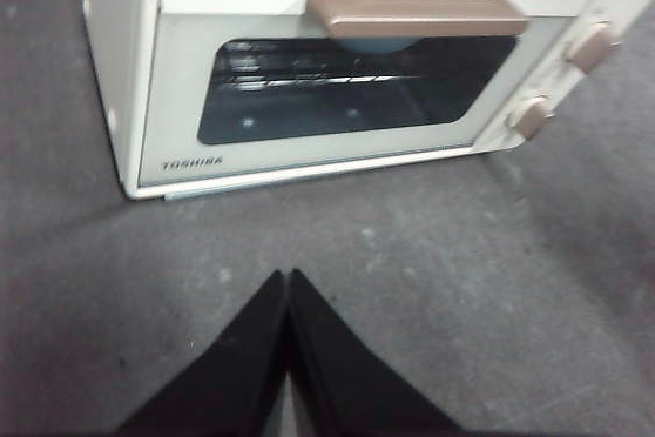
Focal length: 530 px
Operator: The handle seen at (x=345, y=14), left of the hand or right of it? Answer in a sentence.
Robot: With the gripper as reference, the handle seen at (x=345, y=14) sits to the right.
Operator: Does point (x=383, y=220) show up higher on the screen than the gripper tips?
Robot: Yes.
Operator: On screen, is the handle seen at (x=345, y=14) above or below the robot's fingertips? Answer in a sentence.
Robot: The handle seen at (x=345, y=14) appears above the robot's fingertips in the image.
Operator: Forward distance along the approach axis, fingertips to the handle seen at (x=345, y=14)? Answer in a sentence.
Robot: In the gripper's forward direction, the gap from the tips to the handle seen at (x=345, y=14) measures 166 mm.
